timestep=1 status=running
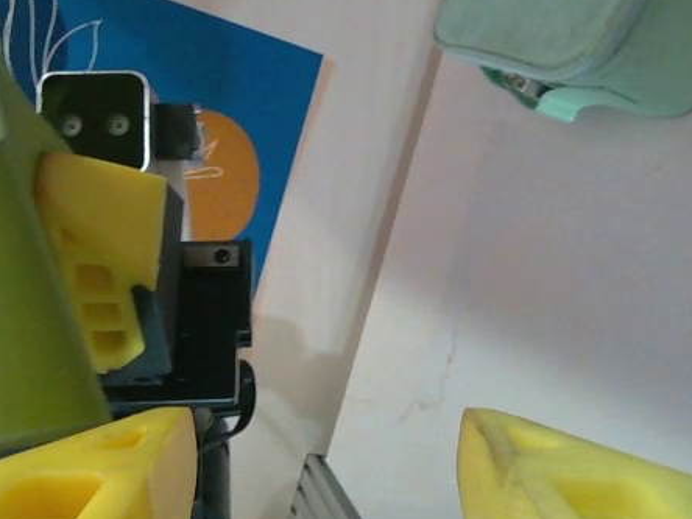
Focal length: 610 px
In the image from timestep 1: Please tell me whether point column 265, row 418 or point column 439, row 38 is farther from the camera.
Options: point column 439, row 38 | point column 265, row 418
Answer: point column 265, row 418
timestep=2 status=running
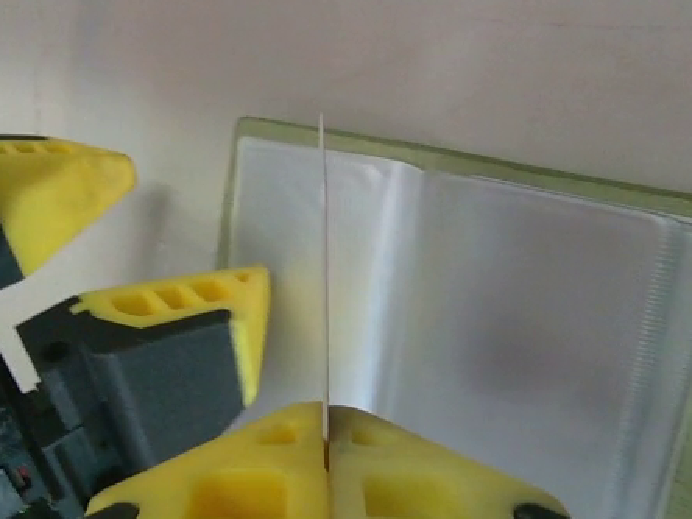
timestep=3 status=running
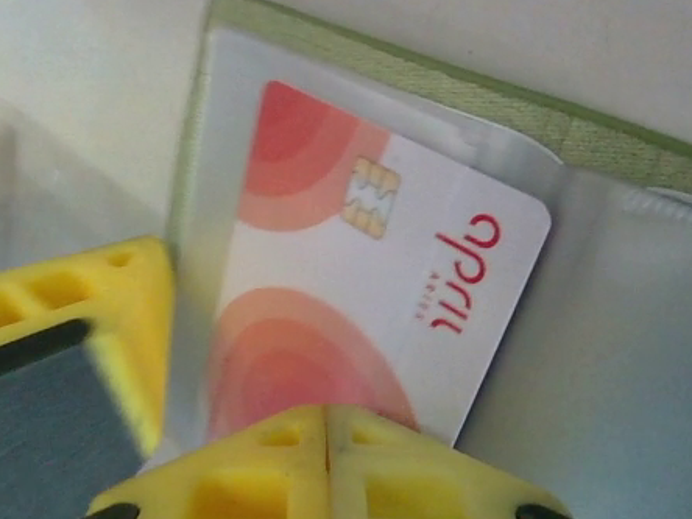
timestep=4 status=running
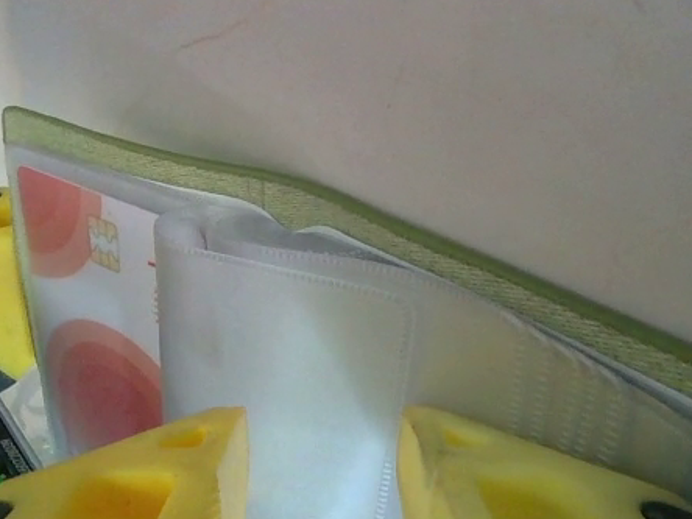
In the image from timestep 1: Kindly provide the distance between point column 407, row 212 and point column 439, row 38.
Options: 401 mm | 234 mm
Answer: 234 mm
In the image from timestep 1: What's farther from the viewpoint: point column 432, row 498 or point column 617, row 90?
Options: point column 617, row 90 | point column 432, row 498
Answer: point column 432, row 498
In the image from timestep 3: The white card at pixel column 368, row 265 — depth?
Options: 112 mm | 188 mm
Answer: 112 mm
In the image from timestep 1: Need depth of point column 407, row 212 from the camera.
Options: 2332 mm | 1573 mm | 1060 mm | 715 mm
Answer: 715 mm
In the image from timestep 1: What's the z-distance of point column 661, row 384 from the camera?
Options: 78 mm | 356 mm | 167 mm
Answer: 356 mm
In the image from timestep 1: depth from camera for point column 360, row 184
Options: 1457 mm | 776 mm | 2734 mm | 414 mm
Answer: 776 mm
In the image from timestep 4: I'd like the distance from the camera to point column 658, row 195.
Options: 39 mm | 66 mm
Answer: 66 mm
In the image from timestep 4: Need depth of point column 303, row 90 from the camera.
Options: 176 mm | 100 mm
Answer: 100 mm
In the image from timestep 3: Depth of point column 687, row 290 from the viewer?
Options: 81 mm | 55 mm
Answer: 81 mm
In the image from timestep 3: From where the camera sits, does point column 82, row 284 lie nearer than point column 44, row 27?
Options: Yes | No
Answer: Yes
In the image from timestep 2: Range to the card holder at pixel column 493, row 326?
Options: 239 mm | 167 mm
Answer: 167 mm
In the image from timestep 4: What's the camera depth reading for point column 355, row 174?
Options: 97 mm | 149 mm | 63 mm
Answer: 97 mm
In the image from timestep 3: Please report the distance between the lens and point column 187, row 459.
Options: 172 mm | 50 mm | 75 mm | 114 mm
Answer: 75 mm
